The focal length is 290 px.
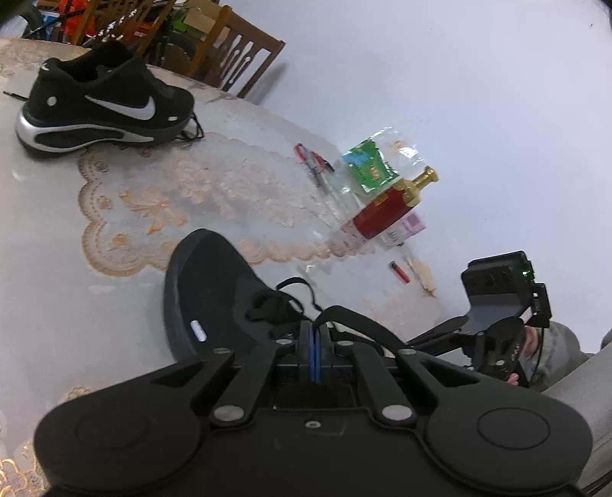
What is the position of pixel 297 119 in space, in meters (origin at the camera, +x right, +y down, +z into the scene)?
(-0.080, -0.690, 1.257)

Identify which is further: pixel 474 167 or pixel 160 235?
pixel 474 167

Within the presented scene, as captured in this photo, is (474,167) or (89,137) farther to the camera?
(474,167)

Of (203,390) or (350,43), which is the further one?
(350,43)

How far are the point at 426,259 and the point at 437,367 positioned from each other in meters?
1.013

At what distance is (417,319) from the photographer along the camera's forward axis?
69.3cm

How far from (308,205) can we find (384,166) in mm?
544

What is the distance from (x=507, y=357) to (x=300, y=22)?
1.711 m

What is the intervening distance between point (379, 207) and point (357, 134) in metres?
0.578

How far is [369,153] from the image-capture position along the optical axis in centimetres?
103.1

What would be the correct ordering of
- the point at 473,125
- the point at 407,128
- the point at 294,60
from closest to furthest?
the point at 473,125 < the point at 407,128 < the point at 294,60

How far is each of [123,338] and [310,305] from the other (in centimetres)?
26.5

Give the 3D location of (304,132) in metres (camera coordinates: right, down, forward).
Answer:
(-0.035, -0.467, 0.957)

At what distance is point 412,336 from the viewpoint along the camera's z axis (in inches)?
24.18

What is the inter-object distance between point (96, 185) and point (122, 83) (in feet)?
0.385

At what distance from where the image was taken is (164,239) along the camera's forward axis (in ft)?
0.918

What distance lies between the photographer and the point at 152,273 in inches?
9.67

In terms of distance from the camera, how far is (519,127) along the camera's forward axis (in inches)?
29.68

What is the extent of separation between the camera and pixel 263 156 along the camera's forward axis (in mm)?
587

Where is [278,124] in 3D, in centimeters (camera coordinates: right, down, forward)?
(-11.0, -42.9, 81.2)

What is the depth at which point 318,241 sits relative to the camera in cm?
54.2

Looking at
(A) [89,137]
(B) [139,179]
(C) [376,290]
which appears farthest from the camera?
(C) [376,290]

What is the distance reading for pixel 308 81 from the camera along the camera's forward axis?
1.196 metres
